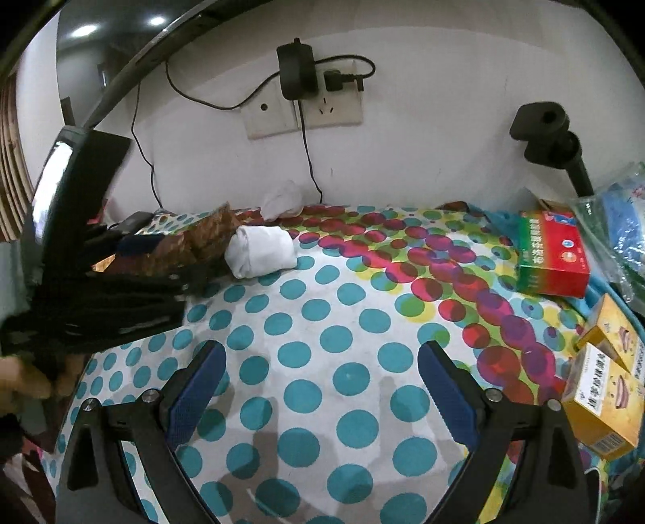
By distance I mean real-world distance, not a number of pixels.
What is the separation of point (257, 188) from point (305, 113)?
0.148 meters

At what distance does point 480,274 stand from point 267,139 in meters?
0.317

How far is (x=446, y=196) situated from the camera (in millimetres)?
287

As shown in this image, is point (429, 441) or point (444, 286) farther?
point (444, 286)

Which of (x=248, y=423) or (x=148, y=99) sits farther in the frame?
(x=148, y=99)

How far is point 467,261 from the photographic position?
0.212m

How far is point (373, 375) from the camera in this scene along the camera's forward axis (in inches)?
5.79

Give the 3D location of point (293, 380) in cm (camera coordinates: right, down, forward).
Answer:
(-2.0, 7.2, 15.3)

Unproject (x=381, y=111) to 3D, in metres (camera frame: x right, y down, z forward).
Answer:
(0.071, -0.192, 0.245)

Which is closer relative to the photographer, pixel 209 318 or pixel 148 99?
pixel 209 318

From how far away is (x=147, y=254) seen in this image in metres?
0.177

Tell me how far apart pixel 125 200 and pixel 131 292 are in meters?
0.633

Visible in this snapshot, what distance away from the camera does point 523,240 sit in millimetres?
175

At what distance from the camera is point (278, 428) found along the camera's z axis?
0.127m

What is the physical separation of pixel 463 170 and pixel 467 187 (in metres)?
0.023

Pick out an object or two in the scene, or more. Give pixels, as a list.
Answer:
- red-and-green medicine box [550,252]

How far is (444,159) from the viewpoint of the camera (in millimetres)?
258

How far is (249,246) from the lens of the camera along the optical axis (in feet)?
0.736
